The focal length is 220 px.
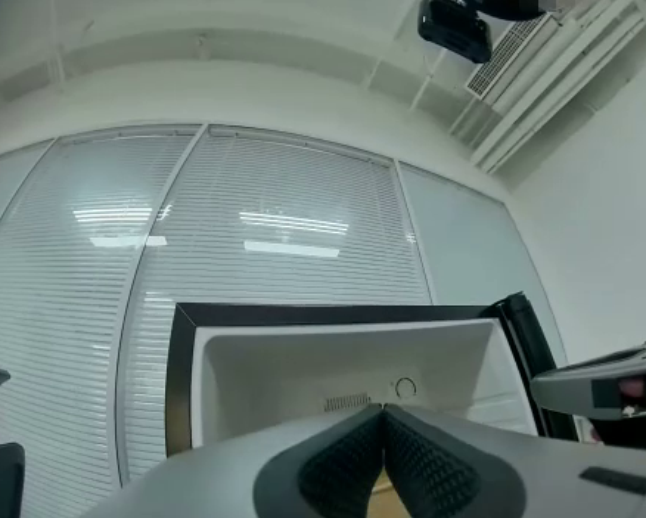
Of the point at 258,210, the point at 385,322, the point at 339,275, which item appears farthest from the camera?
the point at 258,210

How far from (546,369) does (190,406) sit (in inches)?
15.91

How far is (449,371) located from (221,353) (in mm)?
358

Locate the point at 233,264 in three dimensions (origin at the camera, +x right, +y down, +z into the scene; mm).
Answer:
(-300, 15, 759)

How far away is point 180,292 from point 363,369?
2.012 ft

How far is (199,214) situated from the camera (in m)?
0.841

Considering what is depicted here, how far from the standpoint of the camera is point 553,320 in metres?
0.923

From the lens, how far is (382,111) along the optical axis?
1.656 meters

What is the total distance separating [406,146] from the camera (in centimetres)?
143.2

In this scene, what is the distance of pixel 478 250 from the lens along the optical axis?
1061 mm

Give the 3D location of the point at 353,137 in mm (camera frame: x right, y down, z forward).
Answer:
(158, -750, 1319)

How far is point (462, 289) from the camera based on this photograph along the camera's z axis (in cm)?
88.2

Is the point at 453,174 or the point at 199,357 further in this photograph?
the point at 453,174

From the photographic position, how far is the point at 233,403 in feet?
0.724

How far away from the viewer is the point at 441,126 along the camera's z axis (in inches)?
73.82

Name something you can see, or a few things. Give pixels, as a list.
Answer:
- container (295, 371)

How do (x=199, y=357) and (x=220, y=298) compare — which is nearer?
(x=199, y=357)

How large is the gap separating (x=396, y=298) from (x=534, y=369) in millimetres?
608
